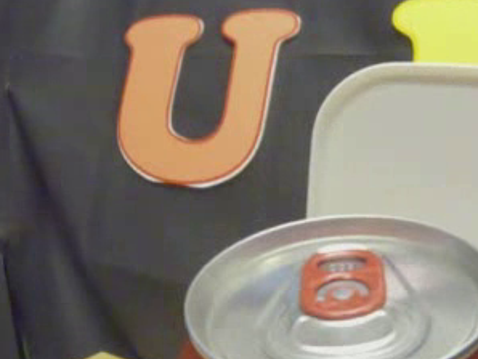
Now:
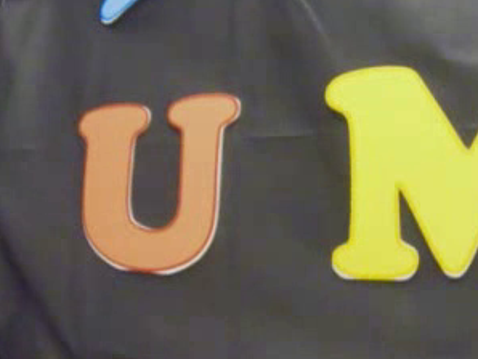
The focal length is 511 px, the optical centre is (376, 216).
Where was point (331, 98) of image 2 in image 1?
[397, 20]
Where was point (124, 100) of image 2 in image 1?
[177, 11]
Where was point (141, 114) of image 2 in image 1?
[194, 25]
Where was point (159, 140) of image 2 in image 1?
[210, 51]
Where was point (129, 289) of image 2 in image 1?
[157, 201]
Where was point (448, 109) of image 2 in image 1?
out of view
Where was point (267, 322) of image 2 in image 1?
hidden
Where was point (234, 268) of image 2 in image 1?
[273, 185]
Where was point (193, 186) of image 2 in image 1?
[240, 99]
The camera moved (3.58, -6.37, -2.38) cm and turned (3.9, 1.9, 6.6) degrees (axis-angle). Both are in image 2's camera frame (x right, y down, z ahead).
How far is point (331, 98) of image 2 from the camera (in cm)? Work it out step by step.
Match in image 1: (397, 20)
Lens distortion: too large to triangulate
Depth: about 64.9 cm
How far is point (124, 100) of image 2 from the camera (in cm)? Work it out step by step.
Match in image 1: (177, 11)
Lens distortion: too large to triangulate
Depth: about 74.6 cm
